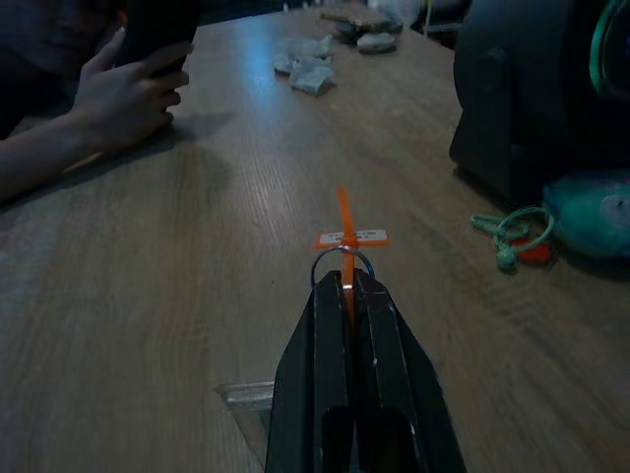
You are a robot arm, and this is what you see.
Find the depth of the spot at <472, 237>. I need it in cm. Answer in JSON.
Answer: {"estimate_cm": 29.4}
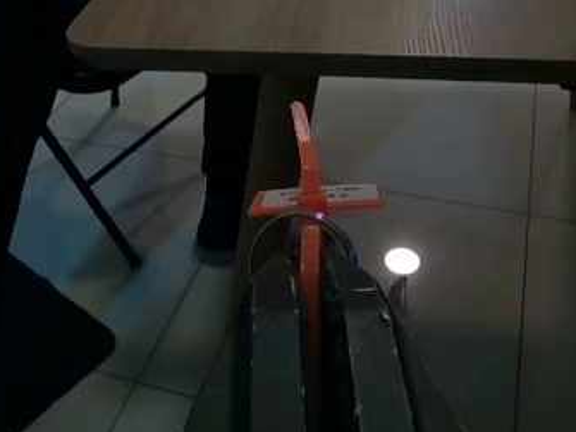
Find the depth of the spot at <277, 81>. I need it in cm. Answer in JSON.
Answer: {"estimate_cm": 58.2}
